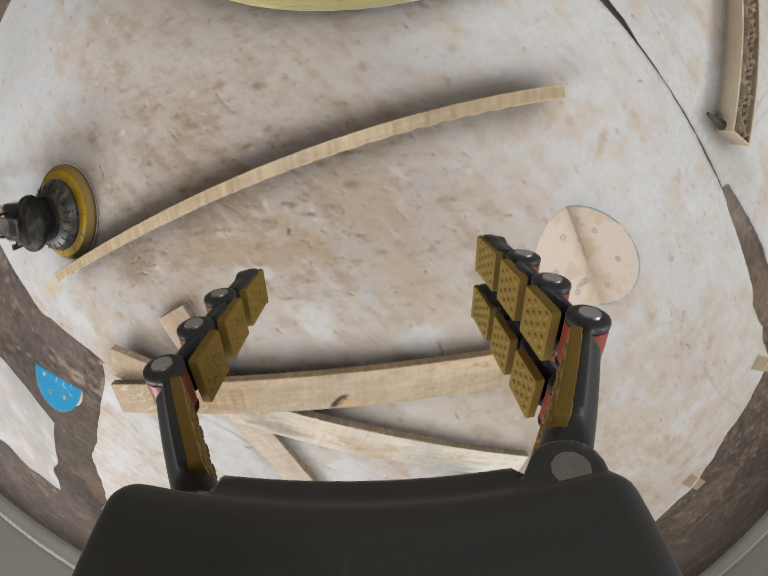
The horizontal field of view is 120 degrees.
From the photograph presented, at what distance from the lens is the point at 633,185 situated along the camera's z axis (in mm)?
383

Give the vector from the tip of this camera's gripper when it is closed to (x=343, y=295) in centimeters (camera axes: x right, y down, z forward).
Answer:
(-4.3, 0.8, 27.5)

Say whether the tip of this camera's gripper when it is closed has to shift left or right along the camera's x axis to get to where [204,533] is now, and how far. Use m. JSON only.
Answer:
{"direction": "left", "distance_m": 0.018}

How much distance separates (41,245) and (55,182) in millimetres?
94

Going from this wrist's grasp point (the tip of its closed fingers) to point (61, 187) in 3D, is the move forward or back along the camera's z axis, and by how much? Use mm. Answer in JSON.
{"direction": "forward", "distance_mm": 189}

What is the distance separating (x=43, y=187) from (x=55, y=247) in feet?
0.300

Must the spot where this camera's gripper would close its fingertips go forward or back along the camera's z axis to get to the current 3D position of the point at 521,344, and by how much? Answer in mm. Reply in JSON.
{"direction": "back", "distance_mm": 36}

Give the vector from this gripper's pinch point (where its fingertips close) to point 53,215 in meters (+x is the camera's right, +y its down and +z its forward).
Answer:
(-0.447, -0.101, 0.182)

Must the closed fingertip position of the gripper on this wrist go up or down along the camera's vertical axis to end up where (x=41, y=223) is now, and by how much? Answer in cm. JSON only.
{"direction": "up", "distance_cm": 8.5}

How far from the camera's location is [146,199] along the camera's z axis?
40.0 centimetres

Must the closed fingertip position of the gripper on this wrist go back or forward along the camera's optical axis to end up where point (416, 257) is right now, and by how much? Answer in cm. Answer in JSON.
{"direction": "forward", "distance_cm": 25.6}

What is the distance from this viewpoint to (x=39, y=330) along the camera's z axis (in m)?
0.486

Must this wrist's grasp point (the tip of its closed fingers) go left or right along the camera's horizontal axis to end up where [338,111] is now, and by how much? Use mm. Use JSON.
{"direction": "left", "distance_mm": 43}

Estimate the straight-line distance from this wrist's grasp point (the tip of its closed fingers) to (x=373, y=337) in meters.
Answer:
0.301

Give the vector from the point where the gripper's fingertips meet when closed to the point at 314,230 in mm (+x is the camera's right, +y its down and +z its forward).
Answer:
(-74, -68, 246)

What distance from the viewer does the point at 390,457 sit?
0.512m

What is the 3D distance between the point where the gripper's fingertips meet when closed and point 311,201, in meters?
0.265

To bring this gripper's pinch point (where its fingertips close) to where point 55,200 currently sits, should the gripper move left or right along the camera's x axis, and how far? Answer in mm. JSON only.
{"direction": "left", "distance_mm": 449}

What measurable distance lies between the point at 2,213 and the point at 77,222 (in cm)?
13.7

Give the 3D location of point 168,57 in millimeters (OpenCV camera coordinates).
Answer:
(-266, -284, 334)
